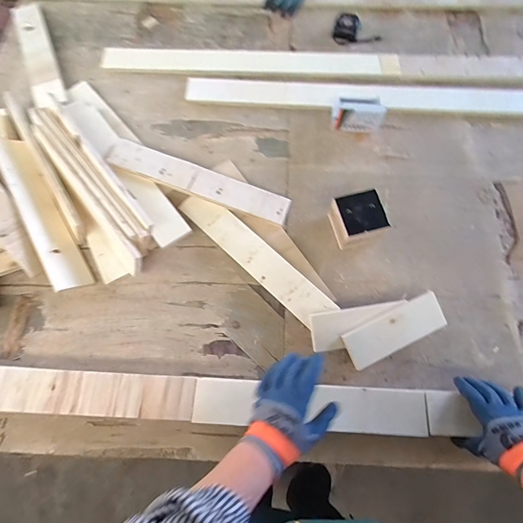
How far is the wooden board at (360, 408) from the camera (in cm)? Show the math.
Opposite edges: (308, 407), (426, 414)
True size ≈ 20.5 cm
Size in pixels = √((426 - 308)² + (414 - 407)²) = 118 px
Focal length ≈ 320 px
Depth = focal length × true size / size in pixels = 320 × 20.5 / 118 = 55.6 cm
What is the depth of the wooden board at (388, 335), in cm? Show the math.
Opposite edges: (348, 354), (440, 305)
True size ≈ 20.0 cm
Size in pixels = √((440 - 348)² + (354 - 305)²) = 104 px
Depth = focal length × true size / size in pixels = 320 × 20.0 / 104 = 61.5 cm
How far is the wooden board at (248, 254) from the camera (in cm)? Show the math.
Opposite edges: (190, 195), (317, 312)
True size ≈ 36.1 cm
Size in pixels = √((317 - 190)² + (312 - 195)²) = 173 px
Depth = focal length × true size / size in pixels = 320 × 36.1 / 173 = 66.8 cm
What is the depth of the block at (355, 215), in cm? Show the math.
Opposite edges: (331, 227), (383, 207)
True size ≈ 11.7 cm
Size in pixels = √((383 - 331)² + (227 - 207)²) = 56 px
Depth = focal length × true size / size in pixels = 320 × 11.7 / 56 = 66.9 cm
